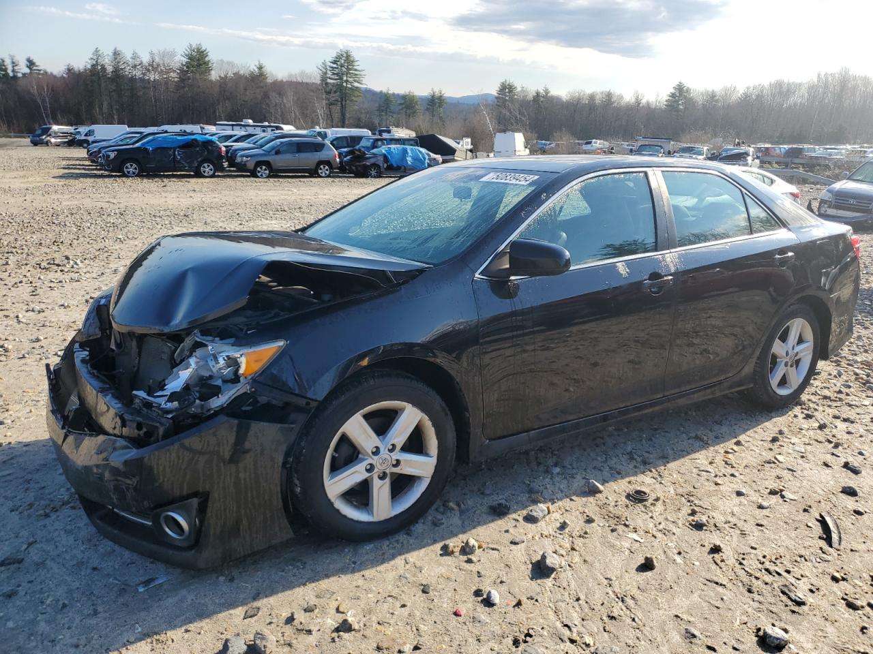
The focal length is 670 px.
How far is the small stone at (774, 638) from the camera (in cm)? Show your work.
Endpoints: (761, 631), (788, 644)
Actual size ≈ 11.2 cm
Size in pixels = √((788 − 761)² + (644 − 631)²) = 30 px
Distance = focal length × actual size / size in pixels = 670 × 11.2 / 30 = 250.1 cm
